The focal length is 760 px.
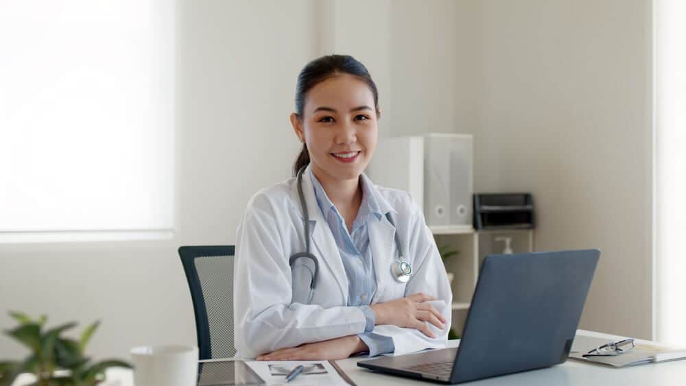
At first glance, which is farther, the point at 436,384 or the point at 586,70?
the point at 586,70

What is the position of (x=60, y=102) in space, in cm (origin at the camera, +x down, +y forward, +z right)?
(-40, 334, -125)

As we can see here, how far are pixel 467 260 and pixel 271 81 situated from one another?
4.38 ft

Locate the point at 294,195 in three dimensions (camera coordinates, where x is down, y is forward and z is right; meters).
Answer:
(0.01, 1.86, -0.12)

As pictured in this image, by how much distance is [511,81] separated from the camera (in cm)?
393

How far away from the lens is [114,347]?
344 cm

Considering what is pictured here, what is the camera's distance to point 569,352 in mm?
1458

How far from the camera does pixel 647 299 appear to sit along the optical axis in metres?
3.15

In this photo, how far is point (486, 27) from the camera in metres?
4.12

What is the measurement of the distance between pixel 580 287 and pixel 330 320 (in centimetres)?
52

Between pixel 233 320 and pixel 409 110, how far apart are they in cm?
234

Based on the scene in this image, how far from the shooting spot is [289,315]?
1603 millimetres

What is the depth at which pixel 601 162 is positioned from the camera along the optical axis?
11.1ft

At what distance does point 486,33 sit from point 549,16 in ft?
1.55

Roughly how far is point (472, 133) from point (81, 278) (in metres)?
2.18

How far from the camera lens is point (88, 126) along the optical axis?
340 cm

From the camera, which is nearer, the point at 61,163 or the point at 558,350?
the point at 558,350

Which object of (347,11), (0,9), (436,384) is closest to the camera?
(436,384)

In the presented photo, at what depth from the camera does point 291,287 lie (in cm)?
174

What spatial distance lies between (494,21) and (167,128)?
182 cm

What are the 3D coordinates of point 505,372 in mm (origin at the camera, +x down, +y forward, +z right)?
(320, 1348, 289)

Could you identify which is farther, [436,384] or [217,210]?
[217,210]

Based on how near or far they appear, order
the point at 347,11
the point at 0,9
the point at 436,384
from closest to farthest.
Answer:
the point at 436,384 → the point at 0,9 → the point at 347,11
